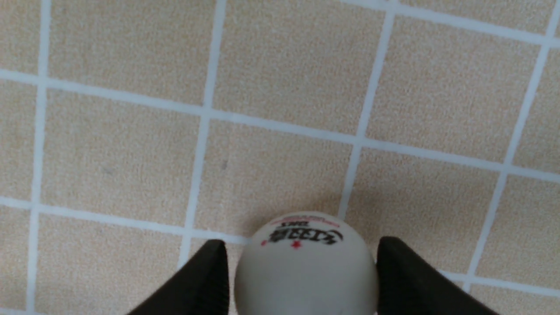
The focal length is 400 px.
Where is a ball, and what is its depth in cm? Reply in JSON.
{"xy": [306, 272], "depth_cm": 9.3}
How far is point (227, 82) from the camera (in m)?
0.119
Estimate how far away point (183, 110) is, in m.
0.120
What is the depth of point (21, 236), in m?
0.127
